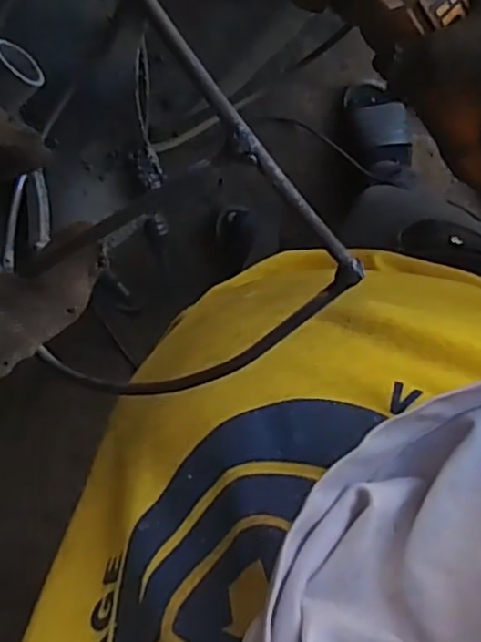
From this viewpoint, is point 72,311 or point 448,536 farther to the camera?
point 72,311

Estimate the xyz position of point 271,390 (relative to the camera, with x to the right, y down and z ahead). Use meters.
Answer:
(0.014, 0.028, 0.278)

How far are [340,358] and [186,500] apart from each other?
0.09 meters

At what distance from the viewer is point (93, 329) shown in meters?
0.94

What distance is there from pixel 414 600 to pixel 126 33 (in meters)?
0.32

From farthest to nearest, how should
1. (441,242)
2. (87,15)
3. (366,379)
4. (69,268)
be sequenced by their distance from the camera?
1. (441,242)
2. (87,15)
3. (366,379)
4. (69,268)

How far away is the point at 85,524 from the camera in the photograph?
0.992ft

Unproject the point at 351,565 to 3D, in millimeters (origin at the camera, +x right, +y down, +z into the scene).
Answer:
(34, 73, 203)

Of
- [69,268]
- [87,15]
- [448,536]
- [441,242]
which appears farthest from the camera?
[441,242]

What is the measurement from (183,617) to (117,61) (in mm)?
291

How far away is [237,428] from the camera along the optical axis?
0.27 meters

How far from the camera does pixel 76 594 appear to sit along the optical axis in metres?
0.28

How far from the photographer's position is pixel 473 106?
347mm

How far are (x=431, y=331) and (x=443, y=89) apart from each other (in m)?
0.15

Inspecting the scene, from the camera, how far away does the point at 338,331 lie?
0.30 m

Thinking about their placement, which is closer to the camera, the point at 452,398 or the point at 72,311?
the point at 452,398

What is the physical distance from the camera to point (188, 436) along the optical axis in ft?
0.95

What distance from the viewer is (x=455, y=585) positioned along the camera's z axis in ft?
0.65

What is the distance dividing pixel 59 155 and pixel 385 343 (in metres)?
0.24

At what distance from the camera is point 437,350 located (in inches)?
10.96

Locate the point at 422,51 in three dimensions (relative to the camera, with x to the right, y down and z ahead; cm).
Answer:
(9.5, -14.0, 31.6)

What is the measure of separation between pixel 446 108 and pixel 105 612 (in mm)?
299
